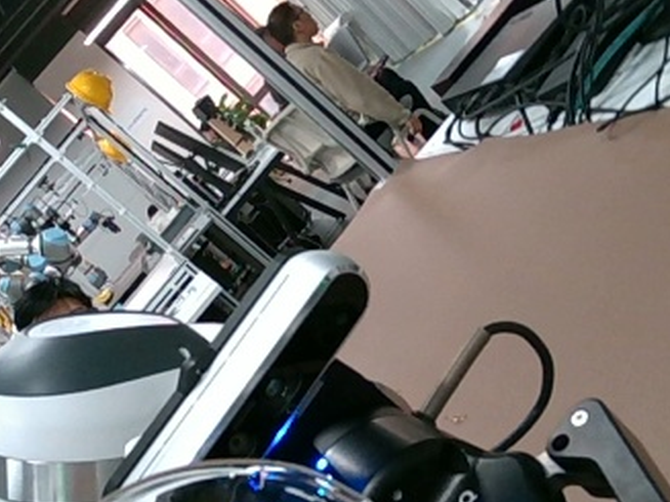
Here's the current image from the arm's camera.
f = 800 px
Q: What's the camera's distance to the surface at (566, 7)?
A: approximately 109.7 cm
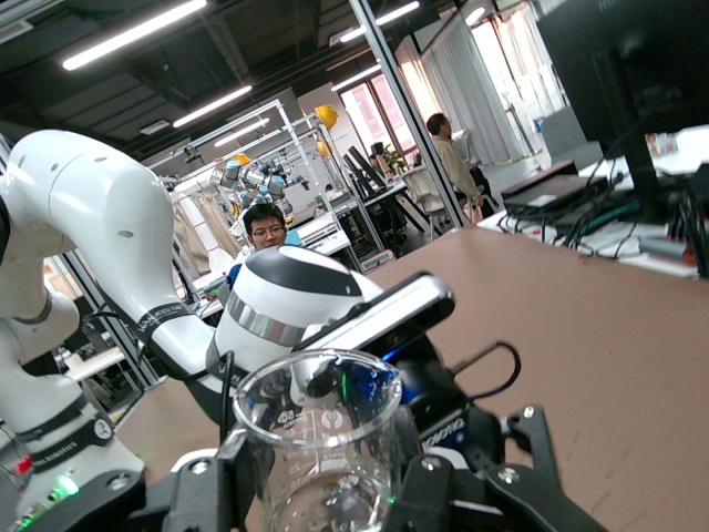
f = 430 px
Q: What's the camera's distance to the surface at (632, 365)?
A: approximately 48.2 cm
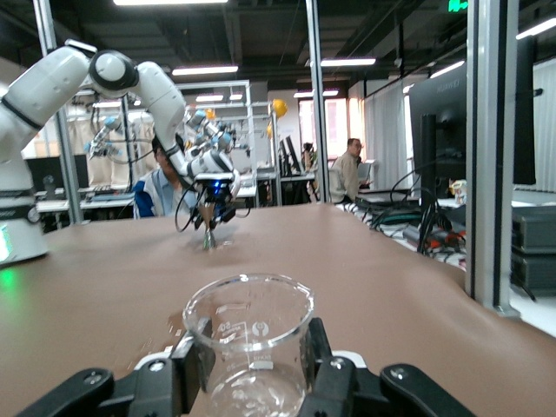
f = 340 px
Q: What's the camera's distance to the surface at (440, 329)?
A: approximately 41.1 cm
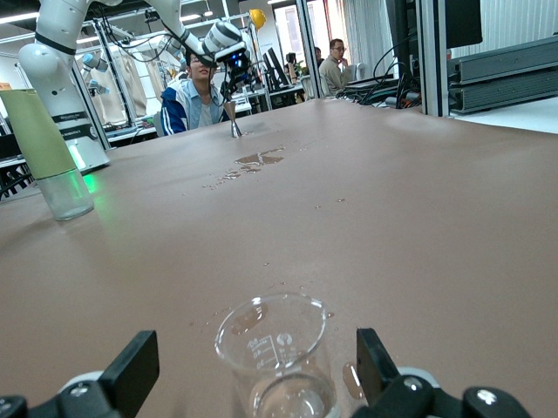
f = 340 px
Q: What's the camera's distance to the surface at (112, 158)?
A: approximately 141.4 cm
